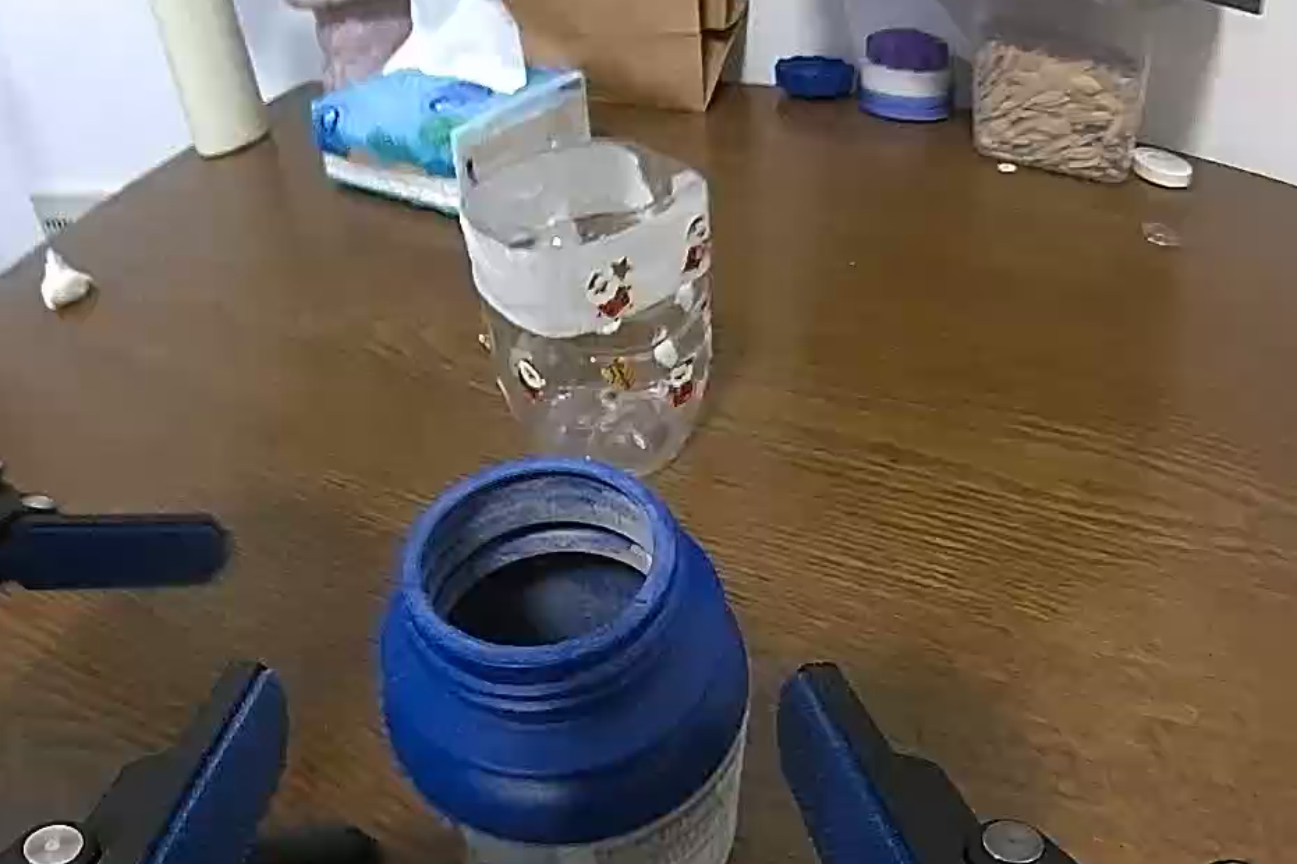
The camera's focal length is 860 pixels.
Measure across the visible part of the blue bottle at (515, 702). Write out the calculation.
Actual size ≈ 5.6 cm
Edge pixels: (383, 702), (746, 702)
Apparent size = 746 - 383 = 363 px
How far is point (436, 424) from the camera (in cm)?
30.8
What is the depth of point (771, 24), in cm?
52.7
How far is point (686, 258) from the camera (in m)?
0.226
